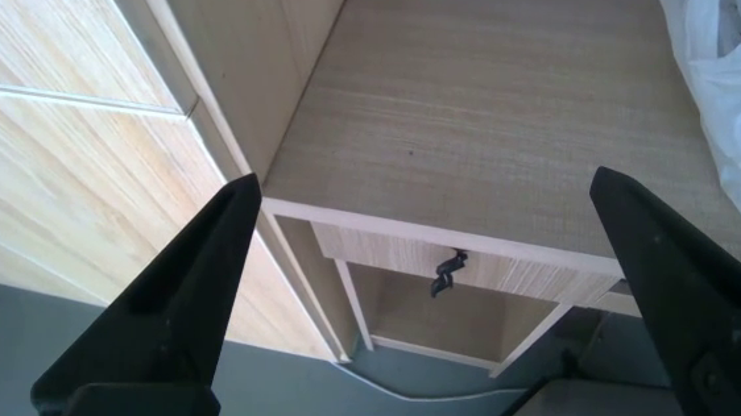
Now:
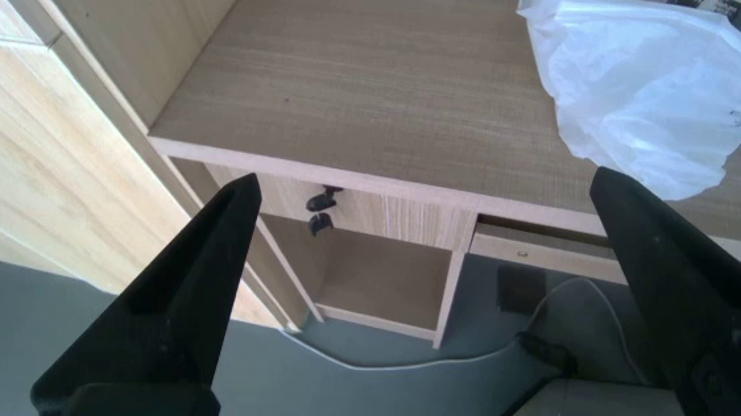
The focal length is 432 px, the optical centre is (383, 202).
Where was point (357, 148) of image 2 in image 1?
[503, 211]
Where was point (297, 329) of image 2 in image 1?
[347, 360]
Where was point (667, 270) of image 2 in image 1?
on the gripper
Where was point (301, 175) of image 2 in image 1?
[434, 239]
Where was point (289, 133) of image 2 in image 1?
[423, 194]
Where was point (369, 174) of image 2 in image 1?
[522, 242]
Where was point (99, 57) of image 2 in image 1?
[228, 119]
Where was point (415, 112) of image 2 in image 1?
[557, 167]
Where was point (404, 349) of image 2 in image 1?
[459, 378]
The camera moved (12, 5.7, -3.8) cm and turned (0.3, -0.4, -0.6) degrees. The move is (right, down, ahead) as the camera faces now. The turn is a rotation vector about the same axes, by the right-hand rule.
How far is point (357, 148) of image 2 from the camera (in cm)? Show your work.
In image 1: (503, 211)
Lens distortion: small
Without the rotation = (503, 211) rotated by (-0.3, 0.4, 0.6) degrees = (506, 215)
Shift in x = 506 - 357 = 149 px
Pixels from centre = 506 - 383 = 123 px
Depth = (focal length * move right - pixels from centre * move ahead) / shift = (432 * 12 - 123 * (-3.8)) / 149 = (5184 - (-467.4)) / 149 = 5651.4 / 149 = 37.9 cm
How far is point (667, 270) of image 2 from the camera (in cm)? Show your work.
In image 1: it moves with the camera, so can't triangulate
Depth ≈ 9.4 cm
